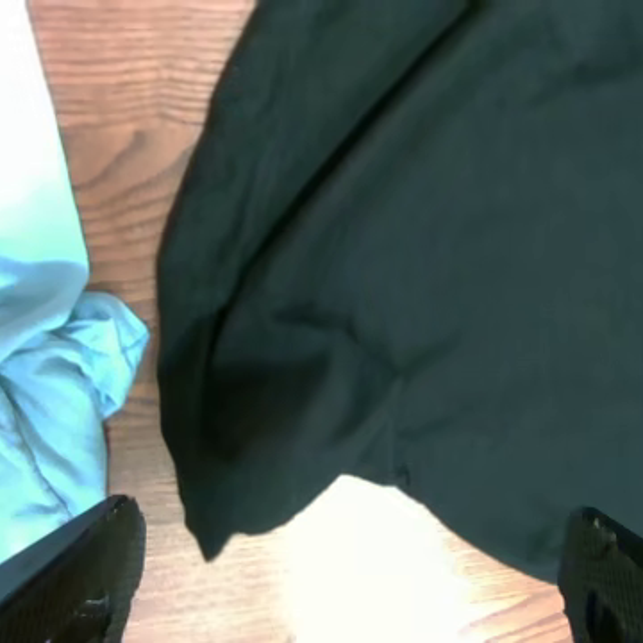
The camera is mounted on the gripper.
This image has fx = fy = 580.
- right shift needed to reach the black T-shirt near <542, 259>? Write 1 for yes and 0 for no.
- 1
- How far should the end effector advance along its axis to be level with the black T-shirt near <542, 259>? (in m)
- 0.23 m
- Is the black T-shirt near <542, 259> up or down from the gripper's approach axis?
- down
